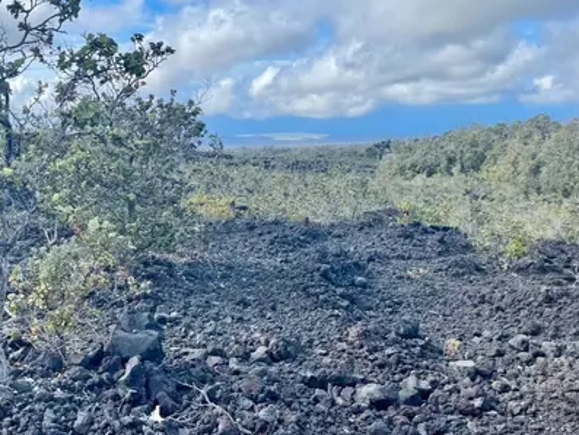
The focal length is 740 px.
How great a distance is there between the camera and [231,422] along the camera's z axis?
4.61 meters

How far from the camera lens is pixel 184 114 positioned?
1049 cm

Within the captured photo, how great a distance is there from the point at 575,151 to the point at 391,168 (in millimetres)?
7692

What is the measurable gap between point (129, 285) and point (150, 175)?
286 cm

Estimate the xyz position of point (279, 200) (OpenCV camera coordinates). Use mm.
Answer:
(-223, -359, 15859)

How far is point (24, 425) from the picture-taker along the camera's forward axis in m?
4.53

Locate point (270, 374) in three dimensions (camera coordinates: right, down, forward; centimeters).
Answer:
(-14, 116, 553)

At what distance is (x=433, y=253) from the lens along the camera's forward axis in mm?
10987

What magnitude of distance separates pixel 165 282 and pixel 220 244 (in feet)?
9.15

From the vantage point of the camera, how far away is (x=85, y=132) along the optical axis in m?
5.24

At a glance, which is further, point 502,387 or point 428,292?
point 428,292

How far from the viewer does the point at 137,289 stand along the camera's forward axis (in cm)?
732

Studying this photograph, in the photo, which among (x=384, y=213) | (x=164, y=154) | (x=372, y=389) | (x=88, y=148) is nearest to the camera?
(x=372, y=389)

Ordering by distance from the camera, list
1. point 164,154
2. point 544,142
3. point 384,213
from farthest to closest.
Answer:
point 544,142
point 384,213
point 164,154

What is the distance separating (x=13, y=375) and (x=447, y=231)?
8.90 m

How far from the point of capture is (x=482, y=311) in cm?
783

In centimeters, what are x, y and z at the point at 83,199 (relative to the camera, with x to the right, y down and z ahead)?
(-232, -20, 823)

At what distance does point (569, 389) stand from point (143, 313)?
3.55m

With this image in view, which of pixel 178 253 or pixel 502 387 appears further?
pixel 178 253

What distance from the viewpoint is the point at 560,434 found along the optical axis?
5.00 m

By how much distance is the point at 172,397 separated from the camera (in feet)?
16.4

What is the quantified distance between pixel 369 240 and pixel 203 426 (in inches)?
300

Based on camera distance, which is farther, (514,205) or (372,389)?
(514,205)
